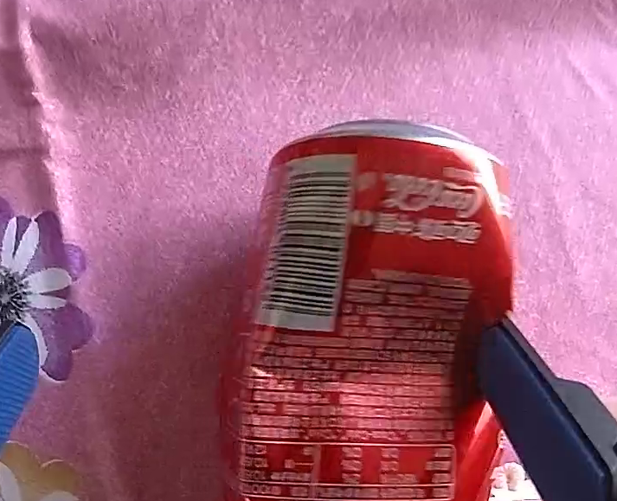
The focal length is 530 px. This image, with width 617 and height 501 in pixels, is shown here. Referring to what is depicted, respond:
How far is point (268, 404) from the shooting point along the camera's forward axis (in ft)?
0.37

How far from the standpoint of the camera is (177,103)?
162mm

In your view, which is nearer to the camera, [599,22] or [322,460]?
[322,460]

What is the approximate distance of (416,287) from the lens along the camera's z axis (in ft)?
0.37

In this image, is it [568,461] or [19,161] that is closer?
[568,461]

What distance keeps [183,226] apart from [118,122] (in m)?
0.04

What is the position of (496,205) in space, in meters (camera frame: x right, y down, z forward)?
(0.043, -0.009, 0.118)

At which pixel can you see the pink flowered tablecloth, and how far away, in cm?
(348, 46), 17.1 cm

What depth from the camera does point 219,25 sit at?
15.8cm

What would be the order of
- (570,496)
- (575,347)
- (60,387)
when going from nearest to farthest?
(570,496), (60,387), (575,347)

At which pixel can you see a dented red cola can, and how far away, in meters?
(365, 375), 0.110 meters

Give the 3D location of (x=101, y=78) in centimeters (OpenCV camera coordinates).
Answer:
(-6.5, -5.4, 15.3)

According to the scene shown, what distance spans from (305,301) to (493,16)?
0.14 meters

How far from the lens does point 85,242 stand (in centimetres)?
15.6

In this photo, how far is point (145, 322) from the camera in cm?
15.5

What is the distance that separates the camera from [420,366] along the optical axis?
0.11 metres

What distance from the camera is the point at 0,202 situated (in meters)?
0.15

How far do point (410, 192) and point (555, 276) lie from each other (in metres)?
0.09

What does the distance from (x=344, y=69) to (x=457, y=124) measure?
44mm
